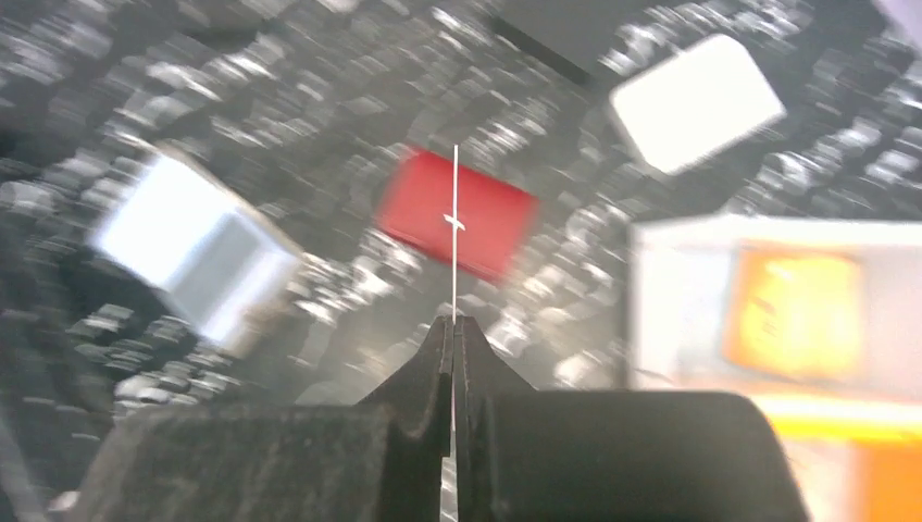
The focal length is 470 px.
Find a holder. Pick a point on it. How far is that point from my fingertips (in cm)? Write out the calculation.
Where the fingertips would meet: pixel (436, 321), depth: about 14.9 cm
Holder: pixel (196, 248), depth: about 38.4 cm
Ahead = object depth - fingertip depth = 38.4 - 14.9 = 23.5 cm
Right of the fingertips: about -21.0 cm
Down from the fingertips: about -3.2 cm
Straight-line distance = sqrt(ahead^2 + right^2 + down^2) = sqrt(23.5^2 + (-21.0)^2 + (-3.2)^2) = 31.7 cm
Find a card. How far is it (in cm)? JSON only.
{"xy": [455, 218], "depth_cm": 35.3}
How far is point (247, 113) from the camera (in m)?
0.405
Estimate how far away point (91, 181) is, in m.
0.412
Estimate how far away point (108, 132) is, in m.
0.414
